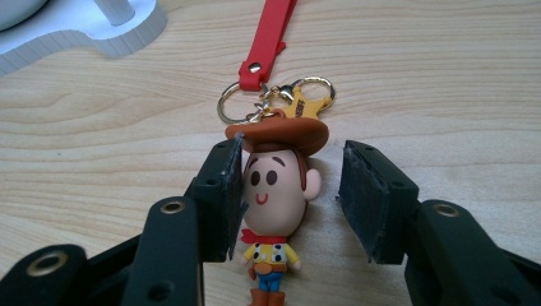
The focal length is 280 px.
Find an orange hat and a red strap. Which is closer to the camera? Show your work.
Orange hat: pixel (282, 133), depth ≈ 8.7 cm
Red strap: pixel (267, 45), depth ≈ 16.5 cm
Depths: 8.7 < 16.5
Answer: orange hat
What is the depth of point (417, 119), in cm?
12.7
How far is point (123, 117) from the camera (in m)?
0.169
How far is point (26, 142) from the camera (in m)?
0.176
